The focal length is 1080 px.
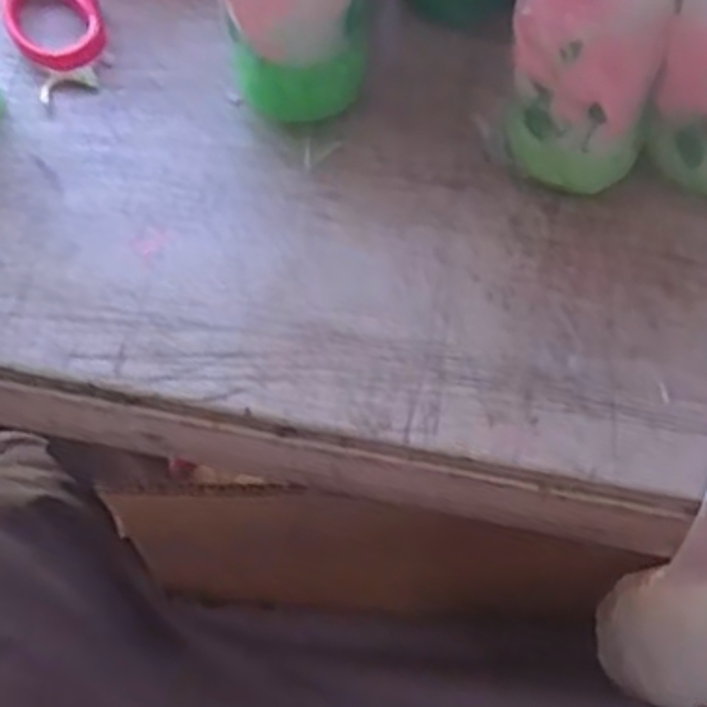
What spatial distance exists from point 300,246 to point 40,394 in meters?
0.092

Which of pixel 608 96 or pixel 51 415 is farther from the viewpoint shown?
pixel 51 415

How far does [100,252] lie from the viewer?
0.343 m

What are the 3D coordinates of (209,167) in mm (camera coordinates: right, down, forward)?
(-46, -59, 353)

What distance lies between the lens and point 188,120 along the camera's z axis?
362mm

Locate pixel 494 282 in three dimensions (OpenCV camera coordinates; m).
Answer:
(0.043, -0.021, 0.328)

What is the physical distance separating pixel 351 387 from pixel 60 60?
6.12 inches

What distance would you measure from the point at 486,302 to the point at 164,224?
4.14 inches

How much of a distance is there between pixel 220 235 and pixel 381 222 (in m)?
0.051

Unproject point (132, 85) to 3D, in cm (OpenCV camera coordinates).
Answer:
(-7.4, -9.0, 37.1)

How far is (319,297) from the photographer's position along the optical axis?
0.330 meters

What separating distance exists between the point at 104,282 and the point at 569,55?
0.155 metres

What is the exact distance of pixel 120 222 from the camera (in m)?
0.346

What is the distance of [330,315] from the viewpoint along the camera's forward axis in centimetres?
32.8

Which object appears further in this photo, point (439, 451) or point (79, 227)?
point (79, 227)

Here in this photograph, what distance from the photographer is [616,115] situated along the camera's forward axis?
0.303 meters

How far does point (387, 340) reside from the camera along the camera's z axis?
323 millimetres

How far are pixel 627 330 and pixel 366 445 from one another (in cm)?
8.4

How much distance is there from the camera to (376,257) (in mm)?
335

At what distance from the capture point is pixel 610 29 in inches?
10.94
